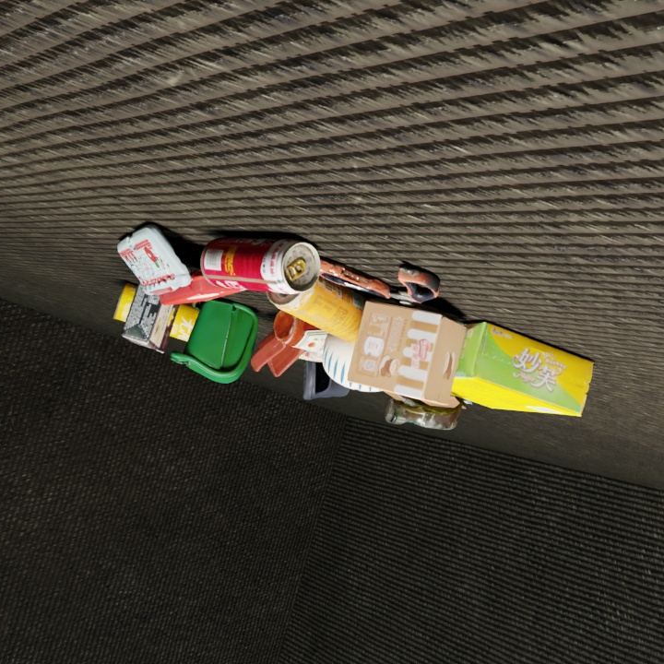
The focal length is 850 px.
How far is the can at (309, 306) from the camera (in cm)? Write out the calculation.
Opposite edges: (266, 293), (357, 336)
Physical size ≈ 11.2 cm
Size in pixels = √((357 − 266)² + (336 − 293)²) = 101 px
Depth = focal length × physical size / size in pixels = 850 × 11.2 / 101 = 94.3 cm
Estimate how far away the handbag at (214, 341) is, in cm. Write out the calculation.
Opposite edges: (237, 303), (201, 375)
Physical size ≈ 12.9 cm
Size in pixels = √((237 − 201)² + (375 − 303)²) = 80 px
Depth = focal length × physical size / size in pixels = 850 × 12.9 / 80 = 137.1 cm
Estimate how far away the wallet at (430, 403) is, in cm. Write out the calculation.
Opposite edges: (391, 397), (462, 402)
Physical size ≈ 10.8 cm
Size in pixels = √((462 − 391)² + (402 − 397)²) = 71 px
Depth = focal length × physical size / size in pixels = 850 × 10.8 / 71 = 129.3 cm
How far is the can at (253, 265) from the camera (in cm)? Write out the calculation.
Opposite edges: (200, 264), (320, 267)
Physical size ≈ 12.1 cm
Size in pixels = √((320 − 200)² + (267 − 264)²) = 120 px
Depth = focal length × physical size / size in pixels = 850 × 12.1 / 120 = 85.7 cm
